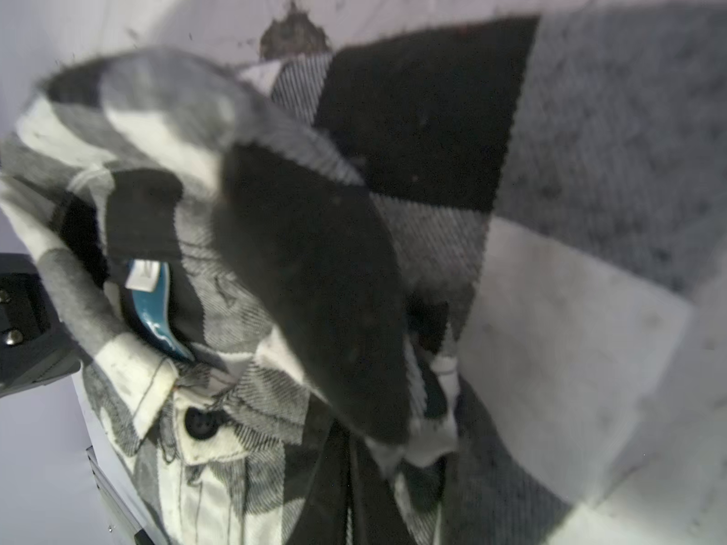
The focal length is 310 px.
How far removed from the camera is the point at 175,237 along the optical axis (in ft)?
0.279

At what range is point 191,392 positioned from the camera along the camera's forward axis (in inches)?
4.01

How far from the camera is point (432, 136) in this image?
6.4 cm

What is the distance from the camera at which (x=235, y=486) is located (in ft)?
0.336

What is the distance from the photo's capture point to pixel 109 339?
0.334 ft

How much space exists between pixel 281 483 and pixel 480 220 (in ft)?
0.316

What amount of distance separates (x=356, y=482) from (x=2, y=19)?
43.2 centimetres

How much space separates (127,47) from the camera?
146 millimetres

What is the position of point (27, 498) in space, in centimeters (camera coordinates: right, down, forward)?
(-53.2, 33.5, 46.1)

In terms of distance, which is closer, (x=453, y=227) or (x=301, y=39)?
(x=453, y=227)

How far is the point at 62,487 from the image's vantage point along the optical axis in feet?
1.617

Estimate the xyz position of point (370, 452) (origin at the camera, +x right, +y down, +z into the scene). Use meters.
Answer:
(0.001, 0.043, 0.080)

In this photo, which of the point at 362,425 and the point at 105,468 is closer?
the point at 362,425

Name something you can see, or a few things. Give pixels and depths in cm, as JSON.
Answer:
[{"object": "buttoned collar", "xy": [197, 425], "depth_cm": 10.1}]

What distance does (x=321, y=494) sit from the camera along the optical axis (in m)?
0.067

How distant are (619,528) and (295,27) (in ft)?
0.512

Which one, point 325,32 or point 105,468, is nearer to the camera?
point 325,32

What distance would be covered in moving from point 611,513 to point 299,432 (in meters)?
0.083
